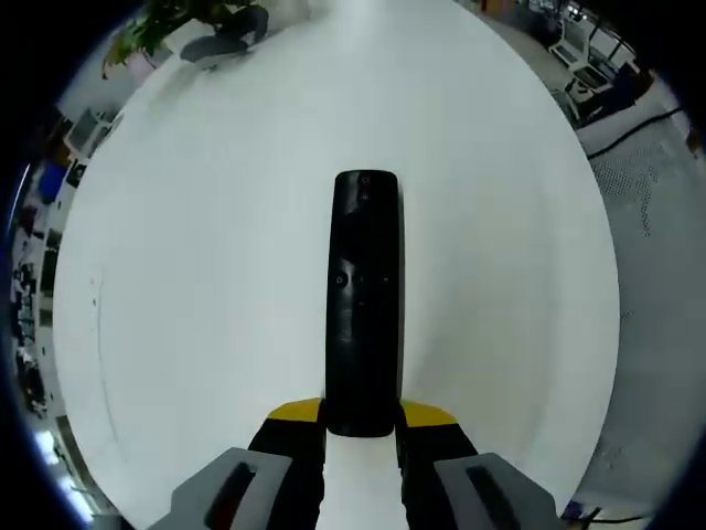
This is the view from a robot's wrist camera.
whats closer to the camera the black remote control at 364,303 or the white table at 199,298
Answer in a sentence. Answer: Of the white table at 199,298 and the black remote control at 364,303, the one nearer the lens is the black remote control.
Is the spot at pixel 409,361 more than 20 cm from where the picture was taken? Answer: No.
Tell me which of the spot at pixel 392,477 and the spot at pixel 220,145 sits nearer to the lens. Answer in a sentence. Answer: Comparing how far the spot at pixel 392,477 and the spot at pixel 220,145 are from the camera, the nearer is the spot at pixel 392,477.
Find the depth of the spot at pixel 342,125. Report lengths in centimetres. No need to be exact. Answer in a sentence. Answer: Along the camera's viewing axis, the spot at pixel 342,125 is 15 cm out.
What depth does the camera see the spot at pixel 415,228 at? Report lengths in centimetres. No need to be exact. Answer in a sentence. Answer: As far as I can tell, the spot at pixel 415,228 is 14 cm from the camera.
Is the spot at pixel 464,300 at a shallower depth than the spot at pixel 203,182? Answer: Yes.
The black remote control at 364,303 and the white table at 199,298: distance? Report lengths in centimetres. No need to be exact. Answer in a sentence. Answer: distance from the black remote control at 364,303 to the white table at 199,298 is roughly 12 cm
